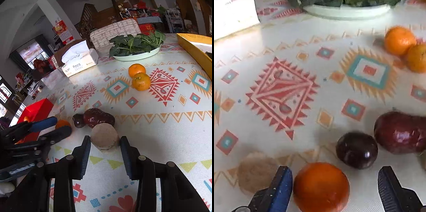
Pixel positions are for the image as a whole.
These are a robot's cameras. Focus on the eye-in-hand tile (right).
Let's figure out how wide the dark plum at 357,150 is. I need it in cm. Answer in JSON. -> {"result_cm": 2.8}
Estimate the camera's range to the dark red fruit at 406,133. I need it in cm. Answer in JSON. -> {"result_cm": 13.5}
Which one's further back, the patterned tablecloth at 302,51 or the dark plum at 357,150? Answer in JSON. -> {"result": "patterned tablecloth"}
